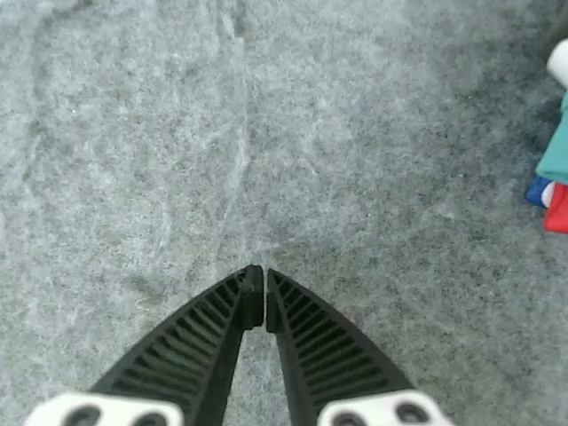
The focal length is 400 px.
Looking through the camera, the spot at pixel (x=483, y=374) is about 0.13 metres away.
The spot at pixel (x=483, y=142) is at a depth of 0.14 metres.
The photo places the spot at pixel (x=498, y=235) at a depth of 0.14 metres.
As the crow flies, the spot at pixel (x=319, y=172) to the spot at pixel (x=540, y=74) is 0.08 metres.
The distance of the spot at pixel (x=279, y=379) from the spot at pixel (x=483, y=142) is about 0.11 metres.
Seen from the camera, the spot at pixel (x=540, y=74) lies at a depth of 0.14 metres.
